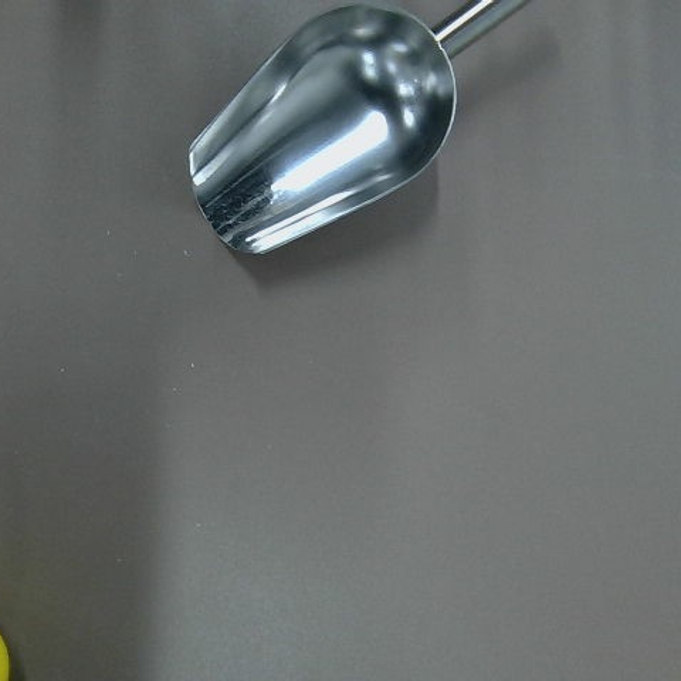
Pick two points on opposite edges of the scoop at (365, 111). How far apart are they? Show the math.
True size ~ 9.6 cm
Edge pixels: (294, 34), (420, 171)
Size in pixels = sqrt((420 - 294)**2 + (171 - 34)**2) = 186 px
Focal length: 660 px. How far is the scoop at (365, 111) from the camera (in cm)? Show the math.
Depth = focal length * true size / size in pixels = 660 * 9.6 / 186 = 34.1 cm
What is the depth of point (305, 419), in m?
0.363
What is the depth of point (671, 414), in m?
0.372
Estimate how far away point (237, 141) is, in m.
0.347
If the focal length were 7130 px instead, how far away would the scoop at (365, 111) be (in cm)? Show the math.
Depth = focal length * true size / size in pixels = 7130 * 9.6 / 186 = 368.0 cm
